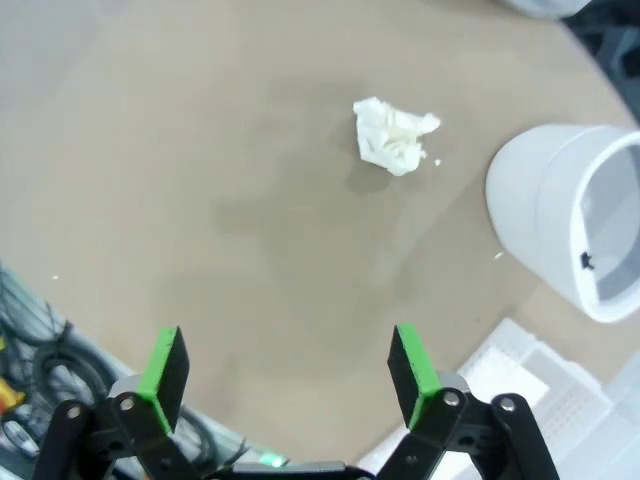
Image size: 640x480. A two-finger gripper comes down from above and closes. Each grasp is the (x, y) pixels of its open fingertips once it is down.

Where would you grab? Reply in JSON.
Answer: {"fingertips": [[377, 181], [397, 97]]}

